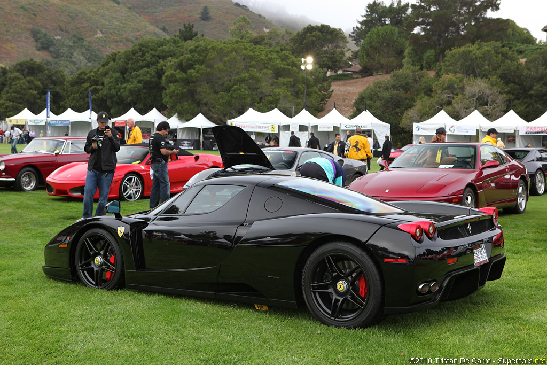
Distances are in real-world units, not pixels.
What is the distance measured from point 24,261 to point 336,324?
4.14 m

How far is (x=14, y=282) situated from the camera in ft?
16.7

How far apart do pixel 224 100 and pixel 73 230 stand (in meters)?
50.8

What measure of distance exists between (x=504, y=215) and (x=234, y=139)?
19.3ft

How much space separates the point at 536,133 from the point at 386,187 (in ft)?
93.1

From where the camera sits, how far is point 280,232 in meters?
3.90

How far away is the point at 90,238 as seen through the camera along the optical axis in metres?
4.96

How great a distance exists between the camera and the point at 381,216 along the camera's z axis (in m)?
3.86

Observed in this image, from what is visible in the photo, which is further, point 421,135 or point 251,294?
point 421,135

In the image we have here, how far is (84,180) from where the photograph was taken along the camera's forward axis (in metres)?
11.5

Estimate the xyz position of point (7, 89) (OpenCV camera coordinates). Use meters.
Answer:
(-39.78, -13.91, 76.81)

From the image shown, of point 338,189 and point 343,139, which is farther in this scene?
point 343,139

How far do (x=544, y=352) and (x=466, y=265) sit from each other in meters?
0.78

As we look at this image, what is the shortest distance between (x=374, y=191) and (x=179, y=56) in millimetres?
65720

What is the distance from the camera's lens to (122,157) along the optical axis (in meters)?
12.3

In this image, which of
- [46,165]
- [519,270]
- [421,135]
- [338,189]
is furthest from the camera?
[421,135]

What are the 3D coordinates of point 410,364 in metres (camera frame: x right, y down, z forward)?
(0.82, 1.09, 3.07)

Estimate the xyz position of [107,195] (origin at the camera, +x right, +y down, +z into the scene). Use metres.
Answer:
(-2.80, 0.22, 8.63)

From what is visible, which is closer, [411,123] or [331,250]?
[331,250]

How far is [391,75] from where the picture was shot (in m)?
68.0

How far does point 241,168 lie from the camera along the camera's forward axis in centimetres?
779

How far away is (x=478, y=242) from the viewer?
3.93m

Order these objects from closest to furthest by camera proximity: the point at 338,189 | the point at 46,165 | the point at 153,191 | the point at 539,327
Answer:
the point at 539,327
the point at 338,189
the point at 153,191
the point at 46,165
